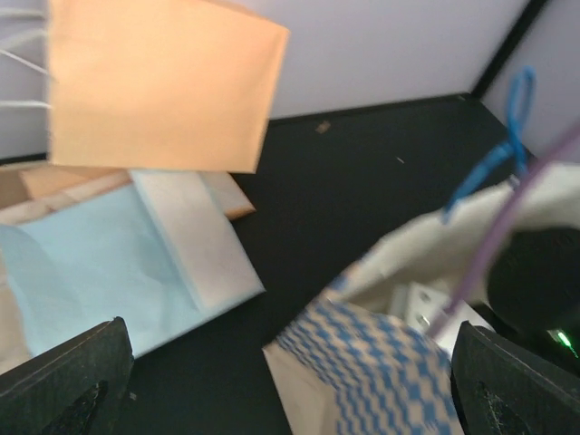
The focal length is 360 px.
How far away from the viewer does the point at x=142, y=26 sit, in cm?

It's about 38.1 cm away.

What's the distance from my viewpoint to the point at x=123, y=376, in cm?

9.3 cm.

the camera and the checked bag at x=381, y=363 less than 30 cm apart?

yes

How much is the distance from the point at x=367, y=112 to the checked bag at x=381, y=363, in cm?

I get 61.9 cm.

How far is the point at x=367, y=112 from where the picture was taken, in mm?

It's roughly 752 mm from the lens.

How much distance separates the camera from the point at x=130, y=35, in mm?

379 mm or so.

